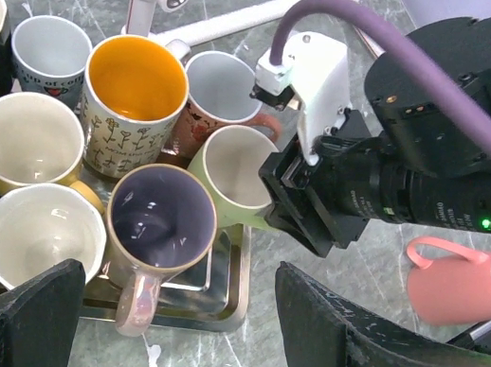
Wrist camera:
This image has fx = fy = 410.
1. Q: lateral offset of the mug @ 468,288 from the end effector's fingertips. A rough figure will do. Answer in a sentence.
The lateral move that lines the hand up with the mug @ 468,288 is 0.30 m to the right.
2. Operator check: the tray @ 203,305 left or right of TCP? Answer in a sentence.
To center on the tray, the arm must translate right.
3. Along the tool's pointing axis, how far past the tip is the mug @ 468,288? A rough figure will do. Answer in a sentence.
Only counting the approach direction, the mug @ 468,288 is forward of the fingertip plane by 0.14 m.
